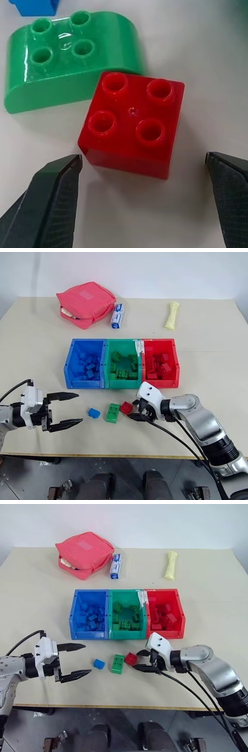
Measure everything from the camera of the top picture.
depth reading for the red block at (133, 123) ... 4 in
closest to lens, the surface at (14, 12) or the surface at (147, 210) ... The surface at (147, 210)
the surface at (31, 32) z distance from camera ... 5 in
